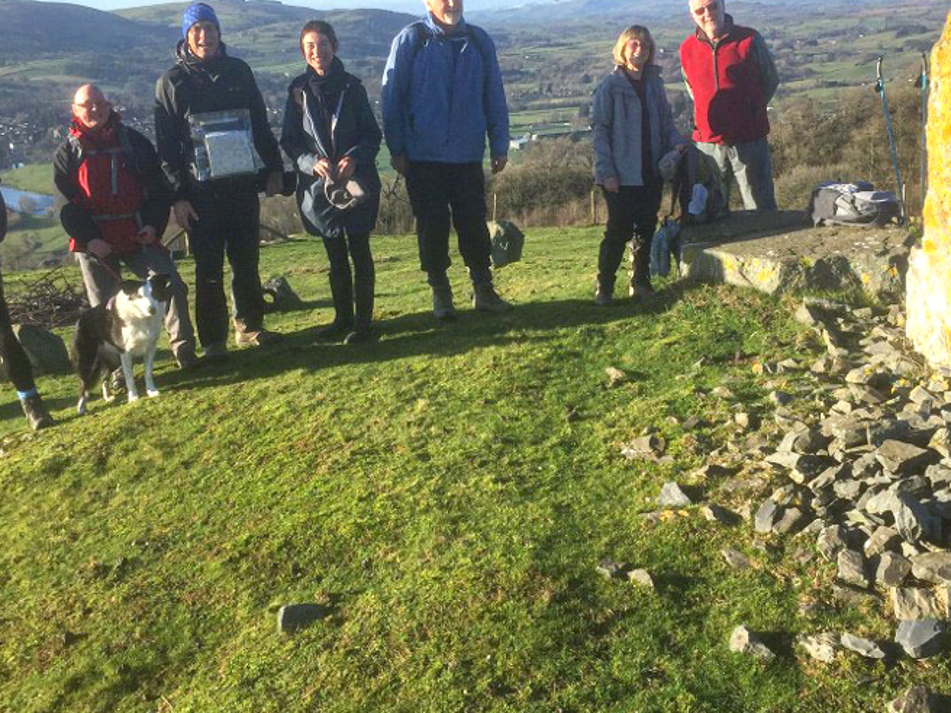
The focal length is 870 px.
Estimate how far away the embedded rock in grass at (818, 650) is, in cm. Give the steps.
Edges: (798, 646), (838, 646)
Actual span ≈ 17.4 cm
Span in the image = 838 - 798 = 40 px
Depth = focal length · actual span / span in the image = 870 · 17.4 / 40 = 378.4 cm
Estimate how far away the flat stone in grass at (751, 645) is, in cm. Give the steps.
Edges: (733, 628), (769, 661)
Actual span ≈ 21.3 cm
Span in the image = √((769 - 733)² + (661 - 628)²) = 49 px
Depth = focal length · actual span / span in the image = 870 · 21.3 / 49 = 378.2 cm
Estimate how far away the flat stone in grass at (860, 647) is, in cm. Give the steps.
Edges: (839, 640), (886, 655)
Actual span ≈ 20.7 cm
Span in the image = √((886 - 839)² + (655 - 640)²) = 49 px
Depth = focal length · actual span / span in the image = 870 · 20.7 / 49 = 367.5 cm
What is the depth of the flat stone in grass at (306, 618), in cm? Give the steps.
Edges: (276, 621), (329, 611)
Actual span ≈ 27.7 cm
Span in the image = √((329 - 276)² + (621 - 611)²) = 54 px
Depth = focal length · actual span / span in the image = 870 · 27.7 / 54 = 446.3 cm
